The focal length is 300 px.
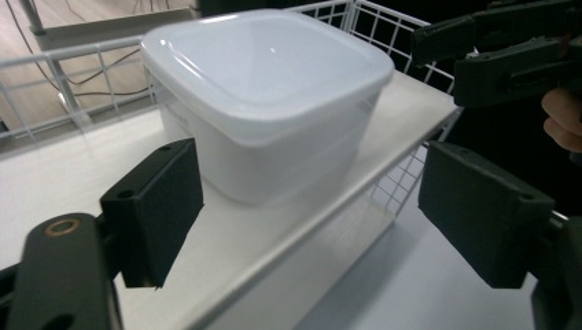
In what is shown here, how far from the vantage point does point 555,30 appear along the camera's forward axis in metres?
0.179

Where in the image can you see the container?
(268, 96)

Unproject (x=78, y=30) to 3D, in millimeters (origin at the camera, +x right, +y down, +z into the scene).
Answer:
(-933, -590, 1298)

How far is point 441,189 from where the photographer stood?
0.095 metres

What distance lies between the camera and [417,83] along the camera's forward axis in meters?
0.306

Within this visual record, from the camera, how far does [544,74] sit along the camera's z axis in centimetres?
14.0

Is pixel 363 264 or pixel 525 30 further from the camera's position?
pixel 363 264

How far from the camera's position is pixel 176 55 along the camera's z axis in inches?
6.30

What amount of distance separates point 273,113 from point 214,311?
0.090 m

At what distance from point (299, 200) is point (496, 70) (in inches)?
4.63

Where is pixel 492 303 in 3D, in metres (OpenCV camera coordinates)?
(0.244, 0.167, 0.358)

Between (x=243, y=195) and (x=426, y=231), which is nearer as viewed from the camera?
(x=243, y=195)

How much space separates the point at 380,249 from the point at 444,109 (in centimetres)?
20.4

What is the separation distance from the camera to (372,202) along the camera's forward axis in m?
0.429

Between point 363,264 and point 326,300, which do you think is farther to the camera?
point 363,264

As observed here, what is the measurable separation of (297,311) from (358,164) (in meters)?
0.189

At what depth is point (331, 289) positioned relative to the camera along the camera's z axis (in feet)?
1.132

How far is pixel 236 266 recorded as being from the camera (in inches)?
5.57
